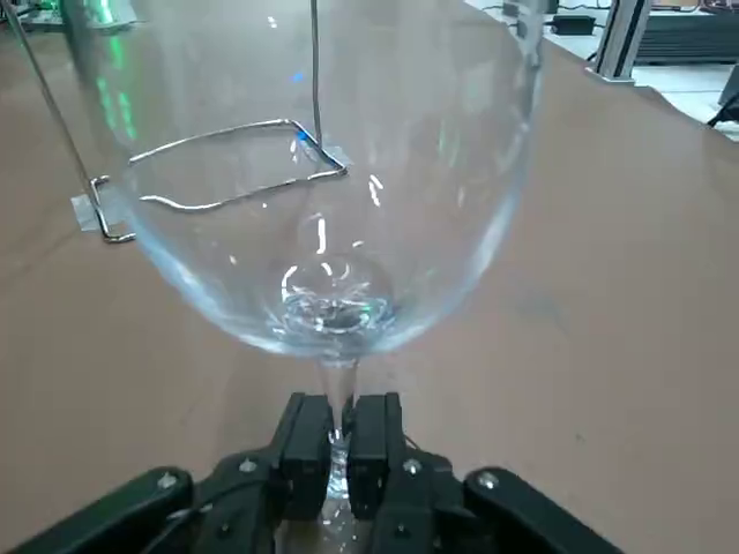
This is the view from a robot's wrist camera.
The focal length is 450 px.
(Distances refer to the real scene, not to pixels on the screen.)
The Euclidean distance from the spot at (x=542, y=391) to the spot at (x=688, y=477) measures 6 centimetres.
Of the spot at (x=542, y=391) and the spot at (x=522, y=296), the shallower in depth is the spot at (x=542, y=391).
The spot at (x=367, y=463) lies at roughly 11 centimetres from the camera.
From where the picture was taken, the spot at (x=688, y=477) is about 18 centimetres away.
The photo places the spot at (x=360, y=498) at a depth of 12 centimetres.
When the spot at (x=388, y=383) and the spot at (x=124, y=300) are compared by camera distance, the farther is the spot at (x=124, y=300).
